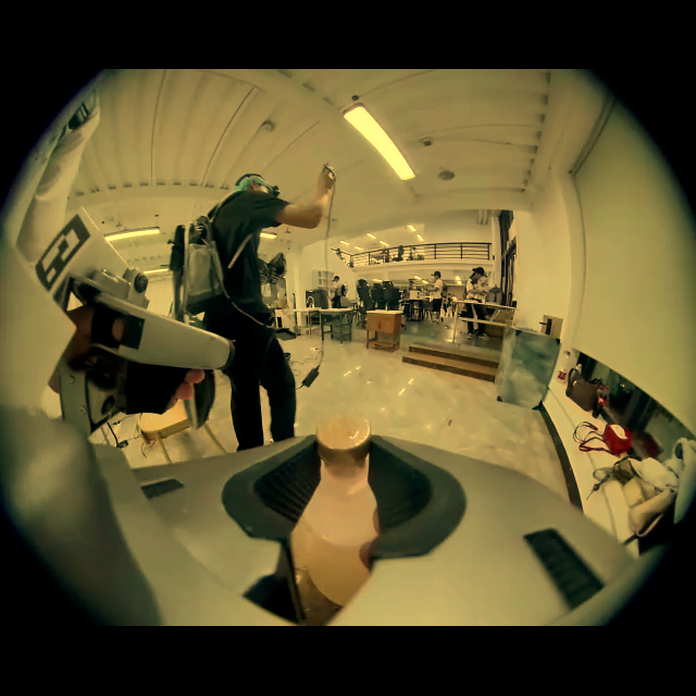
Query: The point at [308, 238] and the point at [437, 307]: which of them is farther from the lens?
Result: The point at [437, 307]
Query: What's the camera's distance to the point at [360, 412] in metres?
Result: About 1.44 m
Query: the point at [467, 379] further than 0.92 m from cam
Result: Yes
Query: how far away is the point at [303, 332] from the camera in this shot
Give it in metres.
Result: About 4.66 m
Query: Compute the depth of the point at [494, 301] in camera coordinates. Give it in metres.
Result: About 4.15 m
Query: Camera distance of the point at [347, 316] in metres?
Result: About 3.74 m
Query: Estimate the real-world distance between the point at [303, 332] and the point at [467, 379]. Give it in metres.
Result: About 4.09 m
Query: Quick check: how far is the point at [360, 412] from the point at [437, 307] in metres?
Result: About 4.26 m
